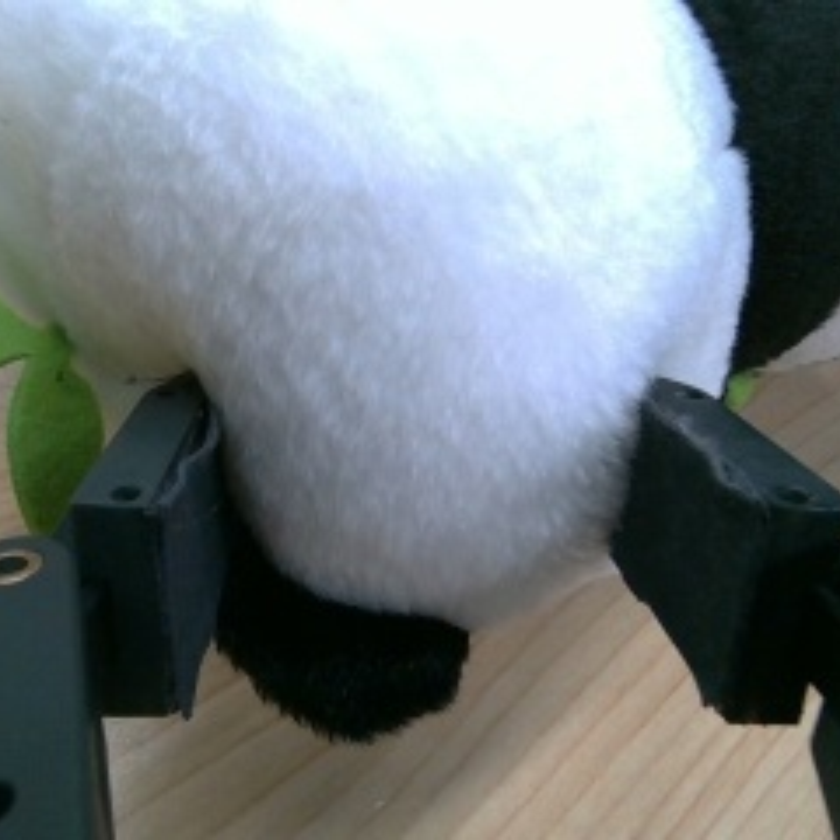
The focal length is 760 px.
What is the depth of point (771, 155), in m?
0.101
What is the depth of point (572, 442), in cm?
8.2
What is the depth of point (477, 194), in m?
0.087
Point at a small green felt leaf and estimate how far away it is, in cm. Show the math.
Location: (57, 435)
Edge pixels: (8, 430), (99, 430)
Span in the image = 99 - 8 = 91 px
Actual span ≈ 1.3 cm
Depth = focal length · actual span / span in the image = 760 · 1.3 / 91 = 10.9 cm
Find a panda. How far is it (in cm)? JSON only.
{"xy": [432, 215], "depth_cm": 8.6}
